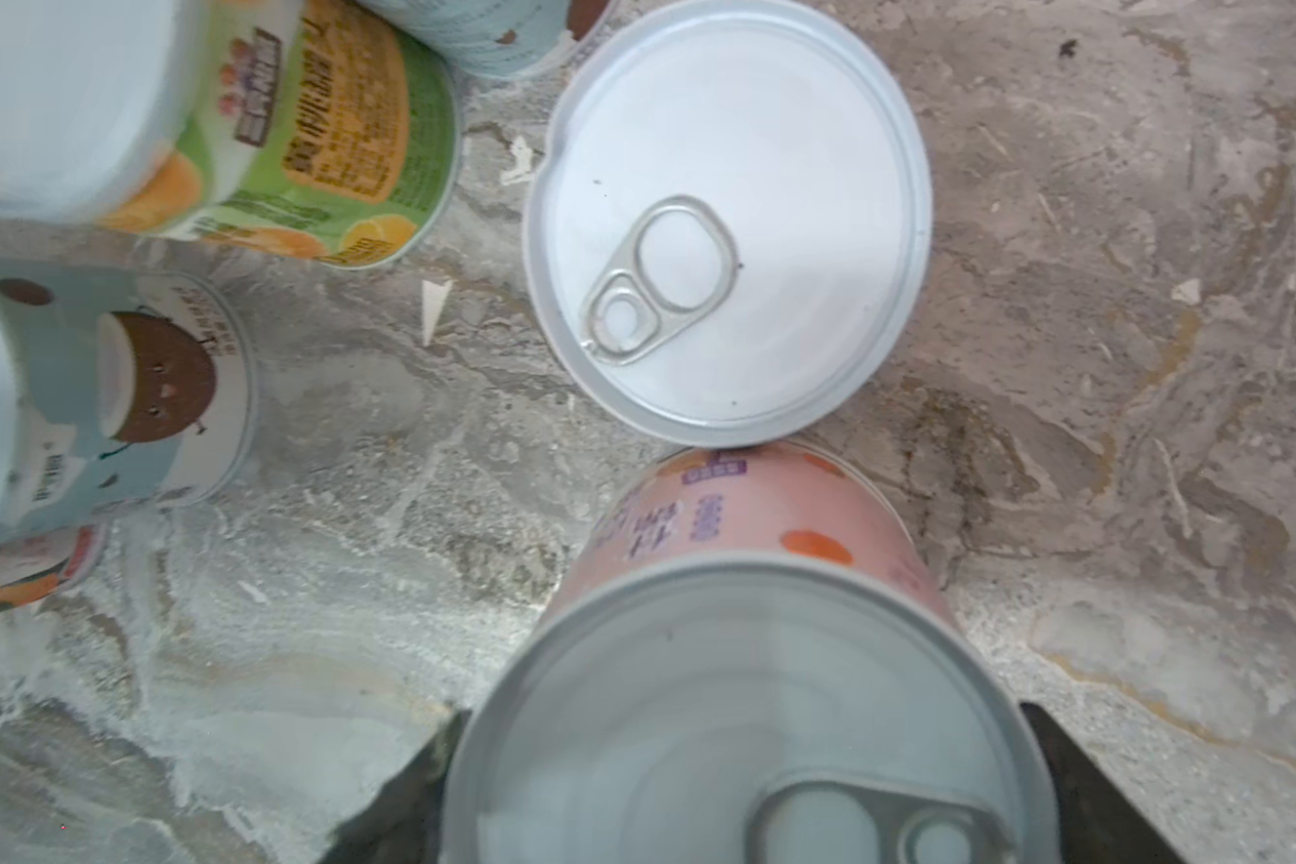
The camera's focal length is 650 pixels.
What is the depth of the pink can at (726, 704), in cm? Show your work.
Actual size ≈ 6.4 cm
Endpoints: (482, 704), (1014, 704)
Apparent size = 1014 - 482 = 532 px
Depth = focal length × actual size / apparent size = 650 × 6.4 / 532 = 7.8 cm
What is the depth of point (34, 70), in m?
0.12
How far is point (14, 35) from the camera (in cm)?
12.2
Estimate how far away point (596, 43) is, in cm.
18.8
